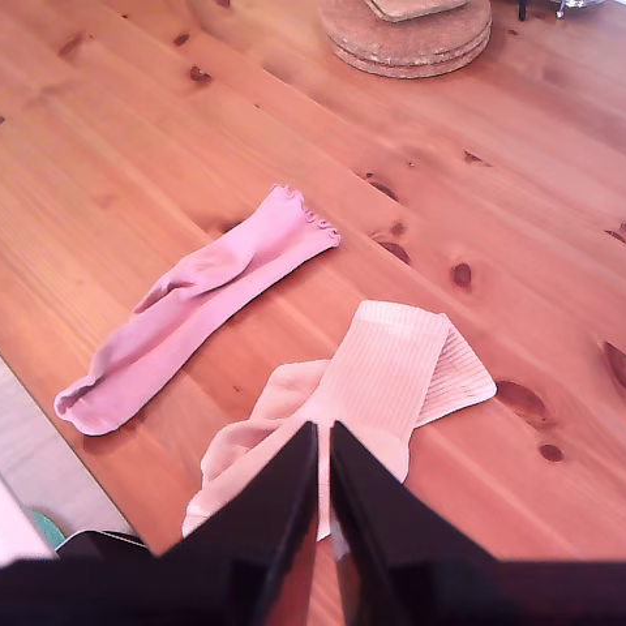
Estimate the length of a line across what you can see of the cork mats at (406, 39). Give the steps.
True span ≈ 16.5 cm
Endpoints: (330, 39), (488, 39)
Apparent span = 488 - 330 = 158 px
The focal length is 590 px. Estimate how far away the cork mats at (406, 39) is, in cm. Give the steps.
Distance from the camera = focal length × true span / apparent span = 590 × 16.5 / 158 = 61.6 cm
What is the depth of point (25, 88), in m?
0.611
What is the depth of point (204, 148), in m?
0.552
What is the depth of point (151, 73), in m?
0.621
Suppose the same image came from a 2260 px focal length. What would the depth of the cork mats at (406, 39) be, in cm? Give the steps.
Distance from the camera = focal length × true span / apparent span = 2260 × 16.5 / 158 = 236.0 cm
